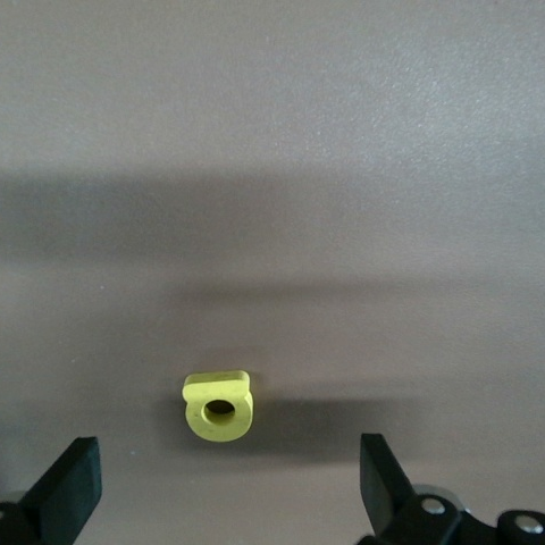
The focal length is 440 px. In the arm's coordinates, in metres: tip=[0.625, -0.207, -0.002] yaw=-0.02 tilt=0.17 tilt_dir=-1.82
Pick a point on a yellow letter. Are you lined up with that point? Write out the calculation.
Yellow letter: pixel (218, 407)
Where the gripper would land: (232, 443)
Error right in the image ≈ -0.004 m
Error up in the image ≈ 0.013 m
Image right, in the arm's axes = (cos(yaw), sin(yaw)) = (cos(-0.02), sin(-0.02)) = (1.000, -0.020)
Image up, in the arm's axes = (-sin(yaw), cos(yaw)) = (0.020, 1.000)
Move = error right × image right + error up × image up = -0.004 × (1.000, -0.020) + 0.013 × (0.020, 1.000) = (-0.004, 0.013) m
Target = tip + move = (0.625, -0.207) + (-0.004, 0.013) = (0.621, -0.194) m
Distance to move = √((-0.004)² + 0.013²) = 0.014 m
Lined up (within 0.02 m)? 0.014 < 0.02, so yes
